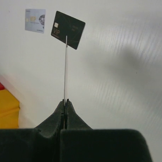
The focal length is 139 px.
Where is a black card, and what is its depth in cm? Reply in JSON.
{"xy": [67, 29], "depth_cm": 28.5}
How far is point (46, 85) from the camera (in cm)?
36.7
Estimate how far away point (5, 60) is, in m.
0.50
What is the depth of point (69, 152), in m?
0.03
